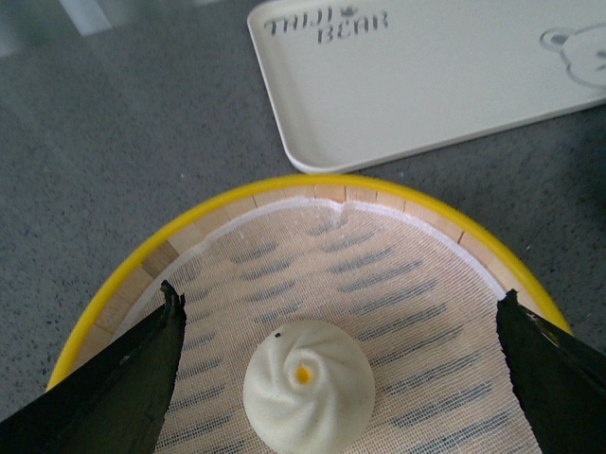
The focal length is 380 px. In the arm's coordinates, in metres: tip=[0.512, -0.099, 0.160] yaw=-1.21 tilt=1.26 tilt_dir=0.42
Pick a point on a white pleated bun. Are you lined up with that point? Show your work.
White pleated bun: pixel (305, 384)
Where the gripper would land if lowered vertically: (350, 393)
Gap right in the picture ≈ -0.016 m
Gap up in the picture ≈ 0.002 m
Picture right, in the arm's axes = (cos(yaw), sin(yaw)) = (cos(-1.21), sin(-1.21)) = (0.353, -0.936)
Picture up, in the arm's axes = (-sin(yaw), cos(yaw)) = (0.936, 0.353)
Move = gap right * picture right + gap up * picture up = -0.016 * (0.353, -0.936) + 0.002 * (0.936, 0.353) = (-0.004, 0.016) m
Target = tip + move = (0.512, -0.099) + (-0.004, 0.016) = (0.508, -0.083) m
Distance to move = sqrt((-0.004)^2 + 0.016^2) = 0.016 m
Lined up (within 0.02 m)? 0.016 < 0.02, so yes
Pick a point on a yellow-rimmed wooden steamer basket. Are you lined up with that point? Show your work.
Yellow-rimmed wooden steamer basket: pixel (143, 274)
Where the gripper would land if lowered vertically: (350, 393)
Gap right in the picture ≈ -0.102 m
Gap up in the picture ≈ 0.062 m
Picture right, in the arm's axes = (cos(yaw), sin(yaw)) = (cos(-1.21), sin(-1.21)) = (0.353, -0.936)
Picture up, in the arm's axes = (-sin(yaw), cos(yaw)) = (0.936, 0.353)
Move = gap right * picture right + gap up * picture up = -0.102 * (0.353, -0.936) + 0.062 * (0.936, 0.353) = (0.022, 0.117) m
Target = tip + move = (0.512, -0.099) + (0.022, 0.117) = (0.534, 0.018) m
Distance to move = sqrt(0.022^2 + 0.117^2) = 0.119 m
Lined up (within 0.02 m)? 0.119 >= 0.02, so no
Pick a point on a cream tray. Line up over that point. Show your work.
Cream tray: pixel (445, 85)
Where the gripper would land if lowered vertically: (350, 393)
Gap right in the picture ≈ 0.103 m
Gap up in the picture ≈ 0.269 m
Picture right, in the arm's axes = (cos(yaw), sin(yaw)) = (cos(-1.21), sin(-1.21)) = (0.353, -0.936)
Picture up, in the arm's axes = (-sin(yaw), cos(yaw)) = (0.936, 0.353)
Move = gap right * picture right + gap up * picture up = 0.103 * (0.353, -0.936) + 0.269 * (0.936, 0.353) = (0.288, -0.001) m
Target = tip + move = (0.512, -0.099) + (0.288, -0.001) = (0.800, -0.100) m
Distance to move = sqrt(0.288^2 + (-0.001)^2) = 0.288 m
Already lined up (within 0.02 m)? 0.288 >= 0.02, so no
